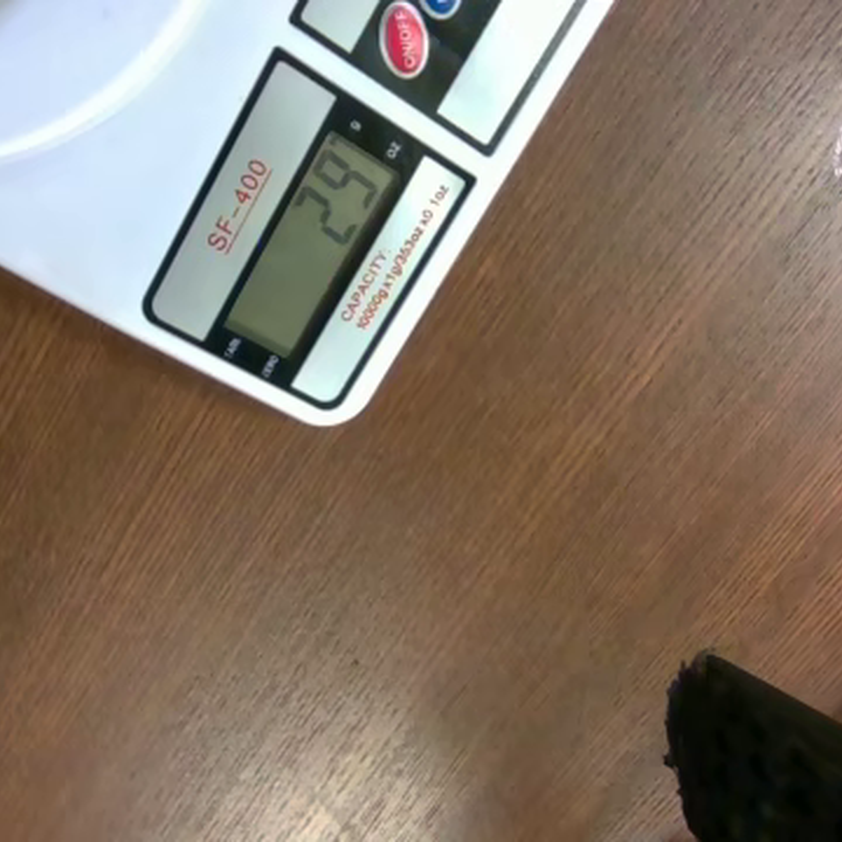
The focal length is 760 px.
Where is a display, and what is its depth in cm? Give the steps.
Position in the image: (344, 188)
Opposite edges: (255, 339), (367, 153)
Size in pixels = sqrt((367 - 255)^2 + (339 - 153)^2) = 217 px
True size ≈ 5.1 cm
Distance from the camera = focal length * true size / size in pixels = 760 * 5.1 / 217 = 17.9 cm
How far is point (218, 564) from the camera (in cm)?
22.5
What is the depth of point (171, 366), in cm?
20.8
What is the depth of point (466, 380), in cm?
21.3
